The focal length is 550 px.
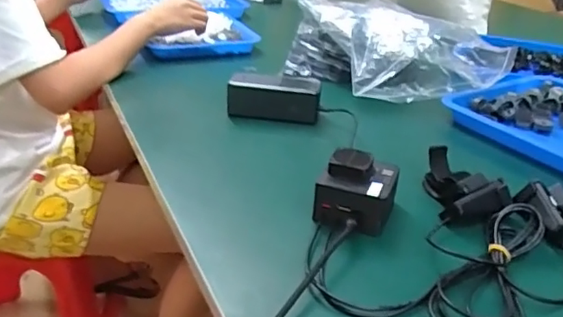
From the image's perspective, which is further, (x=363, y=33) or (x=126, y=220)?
(x=126, y=220)

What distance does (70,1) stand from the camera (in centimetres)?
121.8

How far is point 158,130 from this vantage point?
28.28 inches

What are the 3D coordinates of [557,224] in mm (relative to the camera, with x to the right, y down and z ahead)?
(263, 63, 524)

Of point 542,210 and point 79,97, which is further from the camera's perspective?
point 79,97

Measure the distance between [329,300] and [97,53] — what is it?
578mm

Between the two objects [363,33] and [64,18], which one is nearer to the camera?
[363,33]

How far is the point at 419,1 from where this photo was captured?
4.043 feet

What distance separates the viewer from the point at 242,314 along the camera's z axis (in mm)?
427

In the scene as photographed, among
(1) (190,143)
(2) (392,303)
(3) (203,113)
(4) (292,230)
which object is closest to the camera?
(2) (392,303)

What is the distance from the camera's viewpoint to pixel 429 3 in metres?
1.215

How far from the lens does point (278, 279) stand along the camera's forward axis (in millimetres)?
466

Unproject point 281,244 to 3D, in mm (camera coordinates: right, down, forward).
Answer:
(0, 81, 516)

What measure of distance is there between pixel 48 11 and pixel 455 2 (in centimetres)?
86.9

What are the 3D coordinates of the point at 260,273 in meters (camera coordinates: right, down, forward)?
(-0.018, 0.099, 0.475)

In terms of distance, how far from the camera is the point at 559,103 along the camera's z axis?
836mm

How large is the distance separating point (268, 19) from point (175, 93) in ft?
2.053

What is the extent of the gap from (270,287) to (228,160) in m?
0.253

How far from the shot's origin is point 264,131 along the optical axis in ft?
2.487

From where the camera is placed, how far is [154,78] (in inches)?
35.51

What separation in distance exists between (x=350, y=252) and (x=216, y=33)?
0.723 meters

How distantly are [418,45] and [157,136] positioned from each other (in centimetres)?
40.7

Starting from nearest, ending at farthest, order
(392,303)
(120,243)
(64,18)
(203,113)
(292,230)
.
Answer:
(392,303)
(292,230)
(203,113)
(64,18)
(120,243)
